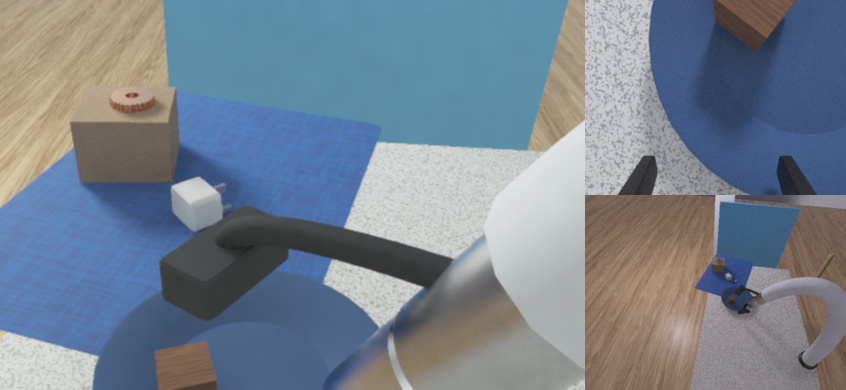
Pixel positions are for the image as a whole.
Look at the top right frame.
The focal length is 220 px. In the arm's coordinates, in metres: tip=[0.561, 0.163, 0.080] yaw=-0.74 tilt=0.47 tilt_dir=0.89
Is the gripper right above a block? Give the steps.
Block: pixel (756, 3)
Spot straight below the gripper: (717, 159)
Offset right in the picture ≈ 0.021 m
Offset up in the picture ≈ 0.088 m
Picture right, in the arm's axes = (cos(yaw), sin(yaw)) = (cos(-0.74), sin(-0.74)) = (0.738, -0.674)
Picture up, in the arm's axes = (-sin(yaw), cos(yaw)) = (0.674, 0.738)
Move = offset right × picture right + offset up × picture up = 0.021 × (0.738, -0.674) + 0.088 × (0.674, 0.738) = (0.075, 0.051) m
Target = tip + move = (0.561, 0.163) + (0.075, 0.051) = (0.636, 0.214) m
Length of the move = √(0.075² + 0.051²) = 0.091 m
Lined up (within 0.02 m)? 0.091 ≥ 0.02, so no
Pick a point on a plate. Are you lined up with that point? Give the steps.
Plate: pixel (815, 83)
Spot straight below the gripper: (717, 159)
Offset right in the picture ≈ 0.068 m
Offset up in the picture ≈ 0.050 m
Picture right, in the arm's axes = (cos(yaw), sin(yaw)) = (cos(-0.74), sin(-0.74)) = (0.738, -0.674)
Picture up, in the arm's axes = (-sin(yaw), cos(yaw)) = (0.674, 0.738)
Move = offset right × picture right + offset up × picture up = 0.068 × (0.738, -0.674) + 0.050 × (0.674, 0.738) = (0.084, -0.009) m
Target = tip + move = (0.561, 0.163) + (0.084, -0.009) = (0.645, 0.154) m
Length of the move = √(0.084² + (-0.009)²) = 0.084 m
Lined up (within 0.02 m)? 0.084 ≥ 0.02, so no
